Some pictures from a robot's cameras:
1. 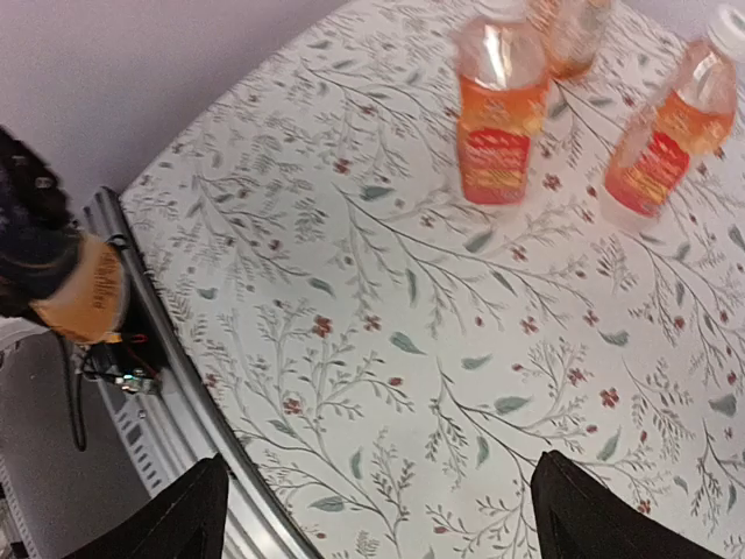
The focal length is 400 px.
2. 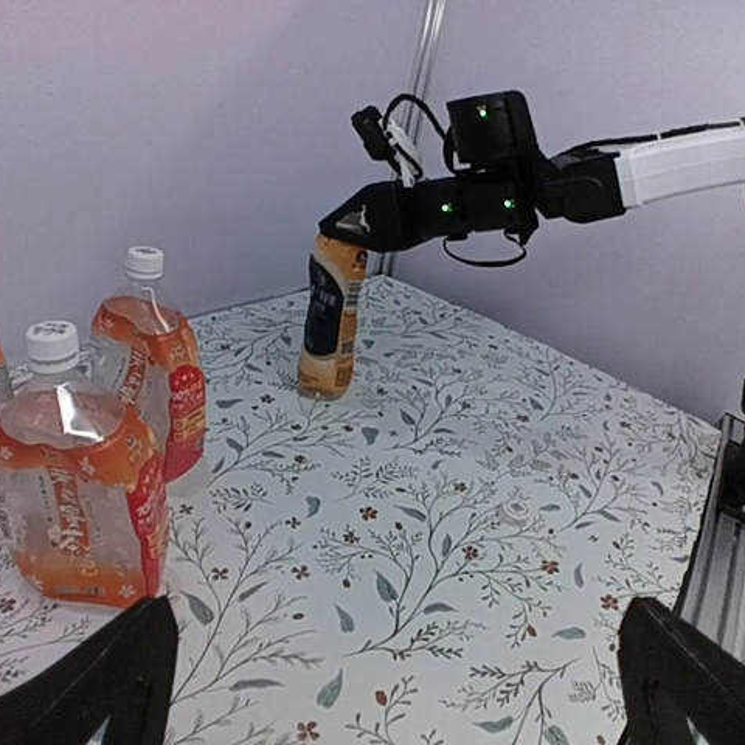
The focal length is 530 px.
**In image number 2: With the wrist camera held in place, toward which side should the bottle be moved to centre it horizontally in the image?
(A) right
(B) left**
A

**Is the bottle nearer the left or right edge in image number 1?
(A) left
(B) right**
B

